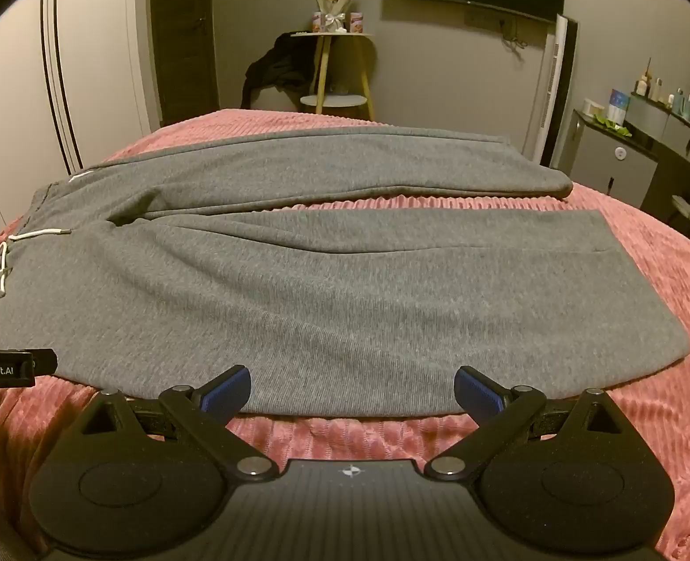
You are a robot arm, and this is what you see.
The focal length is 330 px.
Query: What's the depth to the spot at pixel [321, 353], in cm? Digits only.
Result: 21.4
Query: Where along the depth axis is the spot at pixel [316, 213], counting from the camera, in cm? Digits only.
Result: 32.2
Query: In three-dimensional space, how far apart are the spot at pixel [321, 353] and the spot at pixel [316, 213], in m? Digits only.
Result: 0.160
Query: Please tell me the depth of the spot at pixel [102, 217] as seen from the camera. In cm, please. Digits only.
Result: 33.4
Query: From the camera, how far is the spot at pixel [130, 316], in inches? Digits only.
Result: 9.2
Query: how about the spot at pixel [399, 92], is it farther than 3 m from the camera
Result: Nope
